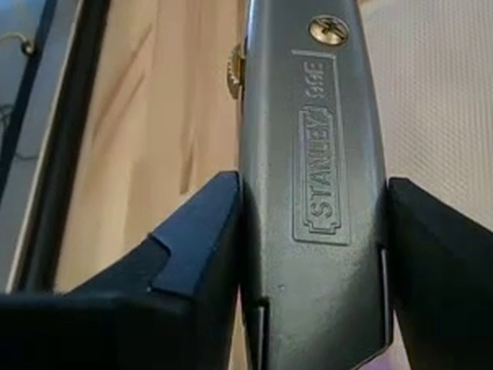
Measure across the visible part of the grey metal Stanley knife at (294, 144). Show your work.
True span ≈ 2.8 cm
Opposite edges: (241, 148), (379, 140)
Apparent span = √((379 − 241)² + (148 − 140)²) = 138 px
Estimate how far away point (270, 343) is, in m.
0.085
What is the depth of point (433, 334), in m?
0.078
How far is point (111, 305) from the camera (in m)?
0.040
